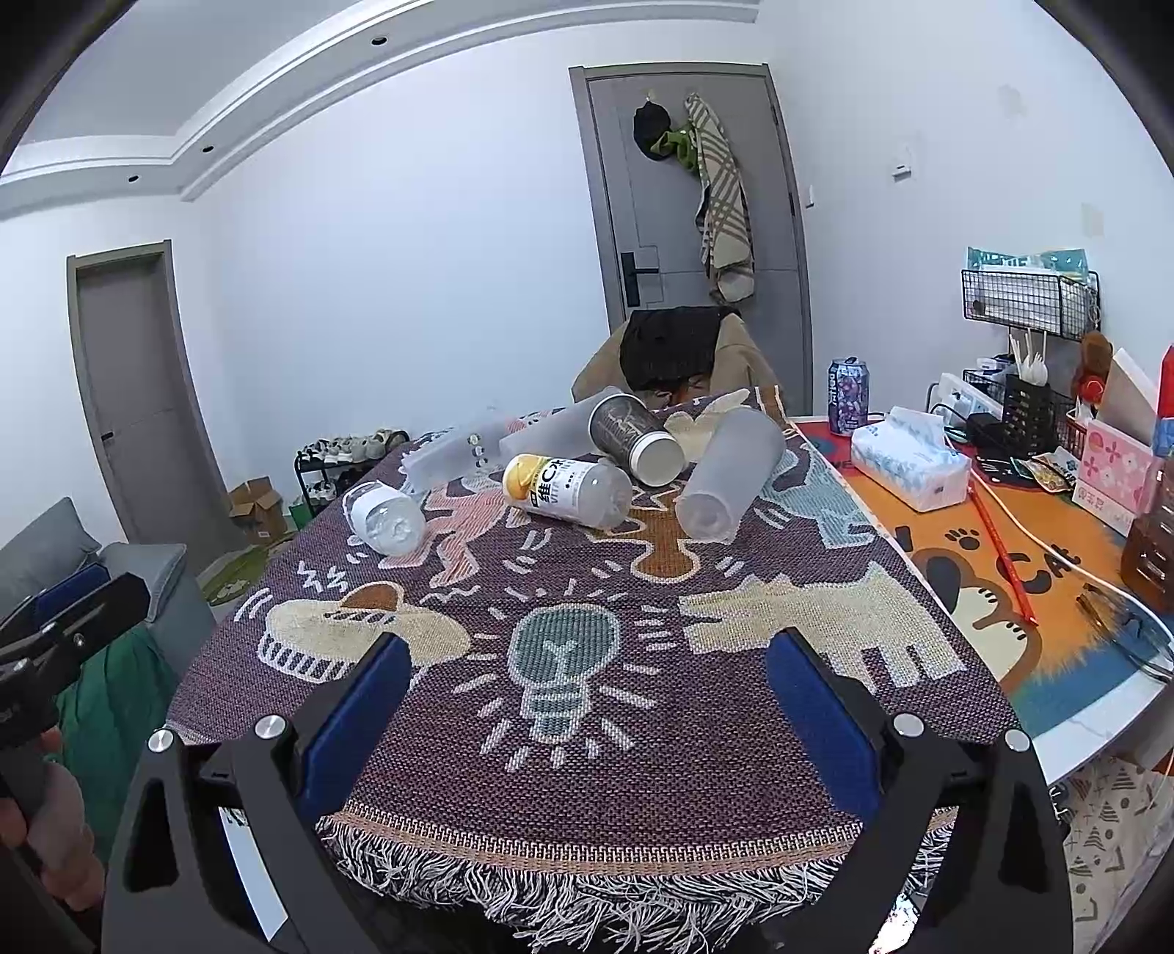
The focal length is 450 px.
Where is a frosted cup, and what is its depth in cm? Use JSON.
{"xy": [725, 473], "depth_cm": 40.5}
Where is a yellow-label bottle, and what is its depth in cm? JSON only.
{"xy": [567, 489], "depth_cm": 43.4}
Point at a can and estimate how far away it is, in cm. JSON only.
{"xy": [847, 387], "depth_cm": 56.3}
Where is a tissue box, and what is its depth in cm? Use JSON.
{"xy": [908, 467], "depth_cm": 39.1}
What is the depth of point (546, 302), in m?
1.812
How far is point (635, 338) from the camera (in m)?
1.186
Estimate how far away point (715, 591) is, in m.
0.339
